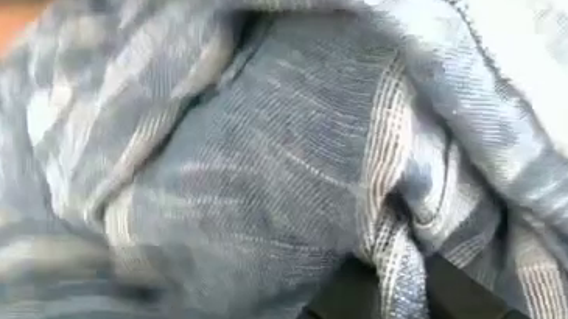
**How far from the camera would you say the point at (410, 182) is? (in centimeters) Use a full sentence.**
The point at (410, 182) appears at a camera distance of 9.1 centimeters.

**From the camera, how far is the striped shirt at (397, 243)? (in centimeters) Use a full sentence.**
Measured from the camera, the striped shirt at (397, 243) is 8.9 centimeters away.

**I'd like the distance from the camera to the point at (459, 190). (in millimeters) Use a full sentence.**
In this image, the depth of the point at (459, 190) is roughly 95 millimeters.

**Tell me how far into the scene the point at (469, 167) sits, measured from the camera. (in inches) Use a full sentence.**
The point at (469, 167) sits 3.8 inches from the camera.

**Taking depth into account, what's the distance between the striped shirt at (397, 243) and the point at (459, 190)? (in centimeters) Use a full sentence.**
The distance separating the striped shirt at (397, 243) and the point at (459, 190) is roughly 1.8 centimeters.

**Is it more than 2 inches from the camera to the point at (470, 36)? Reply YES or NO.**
YES

